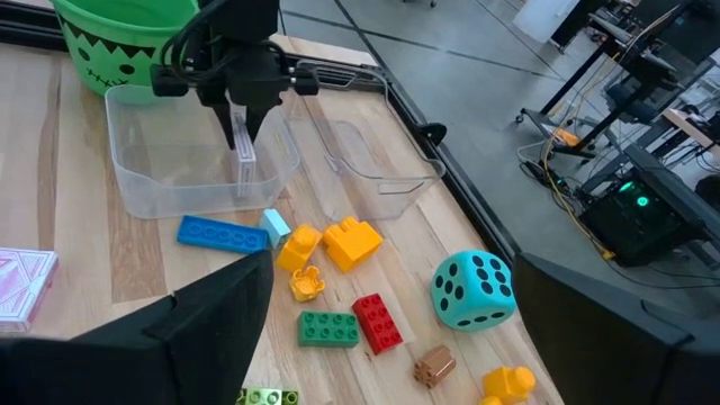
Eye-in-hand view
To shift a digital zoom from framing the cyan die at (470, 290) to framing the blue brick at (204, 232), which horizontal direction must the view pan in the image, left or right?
Left
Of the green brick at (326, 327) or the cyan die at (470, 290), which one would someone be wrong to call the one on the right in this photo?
The green brick
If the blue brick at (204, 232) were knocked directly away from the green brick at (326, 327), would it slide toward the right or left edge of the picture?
Left
